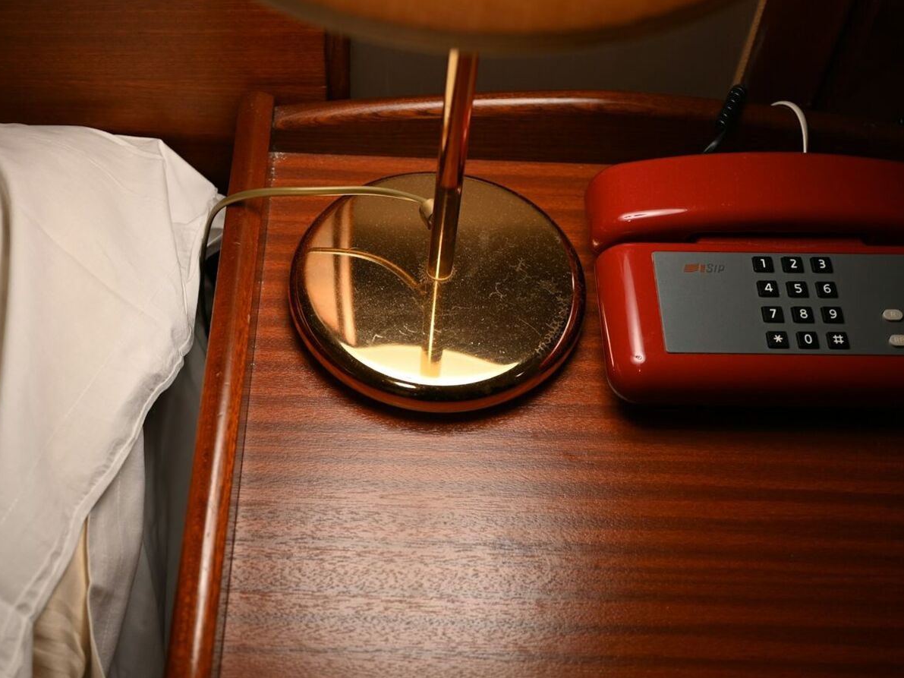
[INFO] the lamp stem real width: 0.5 in
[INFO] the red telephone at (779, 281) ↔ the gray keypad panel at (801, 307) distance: 0.8 in
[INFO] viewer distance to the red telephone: 24.7 in
